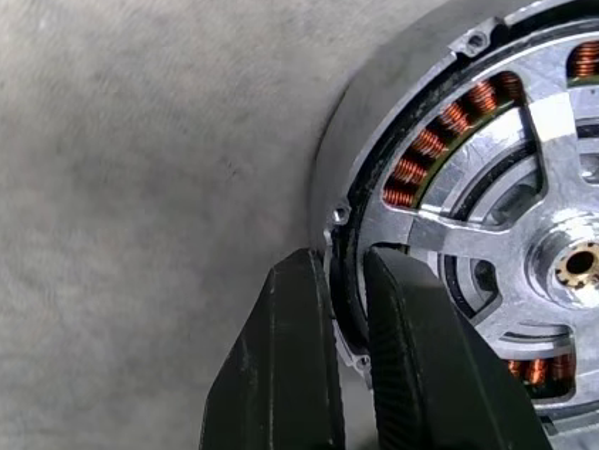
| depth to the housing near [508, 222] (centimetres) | 10.1 |
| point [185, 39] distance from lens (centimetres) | 9.6 |
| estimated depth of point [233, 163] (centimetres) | 10.8 |
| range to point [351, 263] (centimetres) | 10.1 |
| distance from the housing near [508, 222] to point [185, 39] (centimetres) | 6.6 |
